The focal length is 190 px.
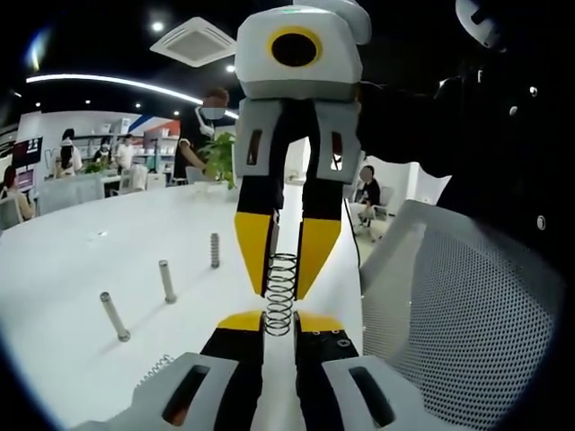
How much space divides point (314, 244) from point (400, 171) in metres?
4.821

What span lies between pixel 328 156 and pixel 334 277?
251 mm

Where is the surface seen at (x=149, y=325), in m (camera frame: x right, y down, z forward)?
(-0.150, 0.115, 0.149)

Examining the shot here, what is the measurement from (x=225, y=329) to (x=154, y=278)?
233 mm

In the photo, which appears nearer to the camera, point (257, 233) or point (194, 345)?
point (257, 233)

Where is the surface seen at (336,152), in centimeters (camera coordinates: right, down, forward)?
(3.1, -4.1, 10.5)

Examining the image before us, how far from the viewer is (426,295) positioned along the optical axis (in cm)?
16.5

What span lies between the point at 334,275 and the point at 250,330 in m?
0.261

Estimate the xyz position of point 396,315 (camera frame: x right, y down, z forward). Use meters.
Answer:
(0.142, 0.118, 0.189)

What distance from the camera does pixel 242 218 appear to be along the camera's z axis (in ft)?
0.342

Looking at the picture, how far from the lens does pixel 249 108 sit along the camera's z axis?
0.114 m

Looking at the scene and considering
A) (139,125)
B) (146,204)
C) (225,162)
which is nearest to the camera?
(146,204)

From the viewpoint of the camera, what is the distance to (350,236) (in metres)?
0.530

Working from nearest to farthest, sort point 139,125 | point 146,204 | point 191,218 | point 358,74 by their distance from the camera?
point 358,74 < point 191,218 < point 146,204 < point 139,125

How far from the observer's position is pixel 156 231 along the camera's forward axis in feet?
1.333

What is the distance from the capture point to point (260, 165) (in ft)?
0.356

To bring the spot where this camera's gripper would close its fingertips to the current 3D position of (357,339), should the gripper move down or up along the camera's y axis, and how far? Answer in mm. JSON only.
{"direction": "down", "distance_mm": 75}

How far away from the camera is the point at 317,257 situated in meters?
0.099

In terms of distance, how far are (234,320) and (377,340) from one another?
0.613 ft

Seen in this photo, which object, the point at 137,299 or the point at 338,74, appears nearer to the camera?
the point at 338,74

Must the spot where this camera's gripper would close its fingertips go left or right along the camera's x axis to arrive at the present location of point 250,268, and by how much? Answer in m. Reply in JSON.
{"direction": "left", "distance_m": 0.022}

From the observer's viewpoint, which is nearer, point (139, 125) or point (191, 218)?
point (191, 218)

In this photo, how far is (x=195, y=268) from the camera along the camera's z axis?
283 mm

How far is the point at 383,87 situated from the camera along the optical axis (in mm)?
171

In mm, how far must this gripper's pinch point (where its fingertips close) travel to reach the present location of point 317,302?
142

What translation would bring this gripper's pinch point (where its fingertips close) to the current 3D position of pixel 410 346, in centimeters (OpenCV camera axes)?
(13.1, 7.4, 2.1)

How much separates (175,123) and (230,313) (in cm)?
519.2
